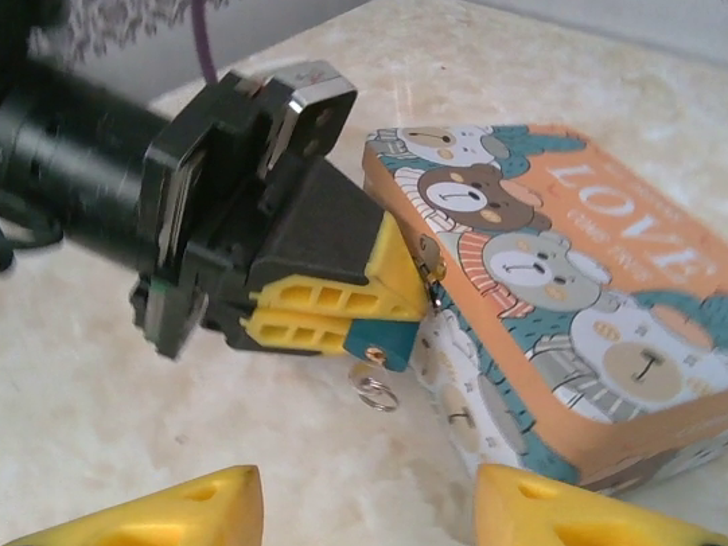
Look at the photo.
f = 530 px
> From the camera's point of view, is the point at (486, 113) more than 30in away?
Nope
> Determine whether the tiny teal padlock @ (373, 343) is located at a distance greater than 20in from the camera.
Nope
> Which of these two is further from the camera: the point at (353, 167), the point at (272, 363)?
The point at (353, 167)
